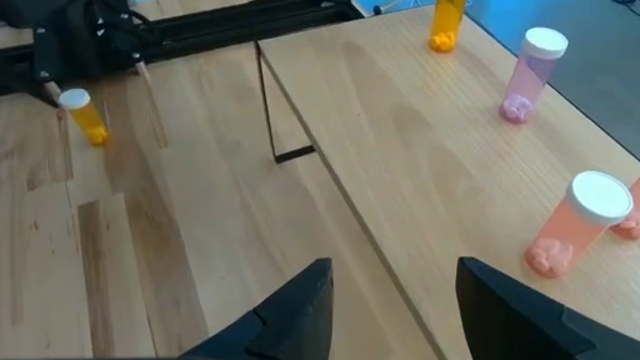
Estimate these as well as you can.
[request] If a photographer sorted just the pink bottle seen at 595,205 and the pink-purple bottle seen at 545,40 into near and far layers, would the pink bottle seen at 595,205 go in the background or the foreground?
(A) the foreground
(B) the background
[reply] A
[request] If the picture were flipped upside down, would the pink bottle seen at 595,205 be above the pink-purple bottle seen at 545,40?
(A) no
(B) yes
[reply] B
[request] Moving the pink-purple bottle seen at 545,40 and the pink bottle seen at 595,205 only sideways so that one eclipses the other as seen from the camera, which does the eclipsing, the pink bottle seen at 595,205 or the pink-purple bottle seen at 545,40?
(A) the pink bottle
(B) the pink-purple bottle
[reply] A
